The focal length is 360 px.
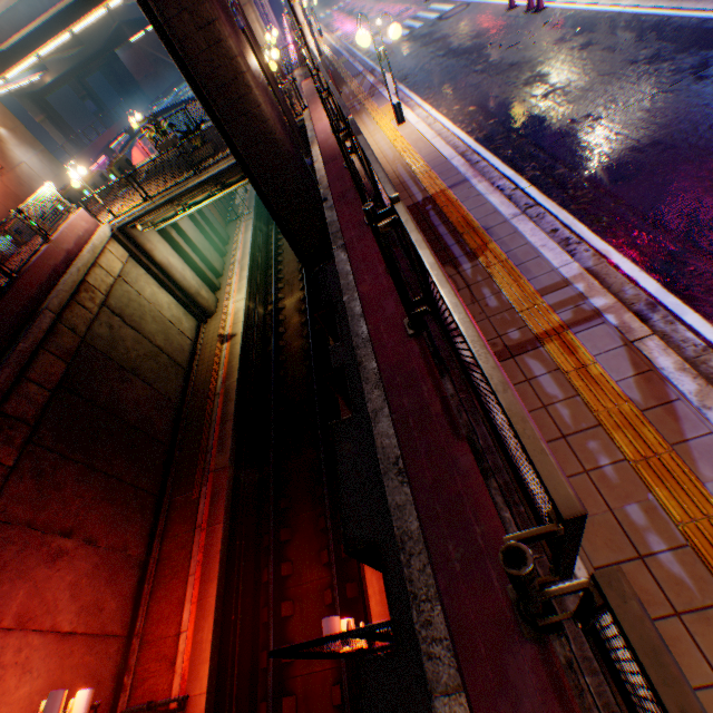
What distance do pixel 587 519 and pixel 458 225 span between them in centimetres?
462

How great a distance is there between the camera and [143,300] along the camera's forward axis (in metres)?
15.9

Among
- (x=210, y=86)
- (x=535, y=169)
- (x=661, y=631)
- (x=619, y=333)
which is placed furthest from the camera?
(x=210, y=86)

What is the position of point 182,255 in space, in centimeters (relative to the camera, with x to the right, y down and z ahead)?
(-951, -550, 1945)

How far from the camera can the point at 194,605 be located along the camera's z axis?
10102 mm

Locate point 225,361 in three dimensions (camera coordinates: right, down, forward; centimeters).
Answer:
(-614, 24, 1673)

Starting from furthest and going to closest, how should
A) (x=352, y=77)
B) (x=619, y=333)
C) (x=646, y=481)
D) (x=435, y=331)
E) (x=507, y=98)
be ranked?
(x=352, y=77), (x=507, y=98), (x=435, y=331), (x=619, y=333), (x=646, y=481)

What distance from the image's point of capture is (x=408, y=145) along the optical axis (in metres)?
8.61

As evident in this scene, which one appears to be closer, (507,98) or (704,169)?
(704,169)

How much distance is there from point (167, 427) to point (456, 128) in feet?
46.8

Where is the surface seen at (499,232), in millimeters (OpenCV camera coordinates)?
(2168, -1881, 5398)

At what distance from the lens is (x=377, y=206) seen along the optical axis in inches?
191

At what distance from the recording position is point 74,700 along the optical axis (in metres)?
6.98

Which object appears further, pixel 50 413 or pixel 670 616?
pixel 50 413

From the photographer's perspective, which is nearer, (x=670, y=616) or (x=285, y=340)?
(x=670, y=616)

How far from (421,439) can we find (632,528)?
174cm

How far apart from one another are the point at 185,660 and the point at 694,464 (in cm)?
1195

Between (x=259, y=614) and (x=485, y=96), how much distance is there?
15741mm

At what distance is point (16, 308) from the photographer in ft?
35.3

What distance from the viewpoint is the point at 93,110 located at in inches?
2213

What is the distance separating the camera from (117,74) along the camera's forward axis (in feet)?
213

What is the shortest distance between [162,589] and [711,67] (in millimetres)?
17705

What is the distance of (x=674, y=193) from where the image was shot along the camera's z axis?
481cm
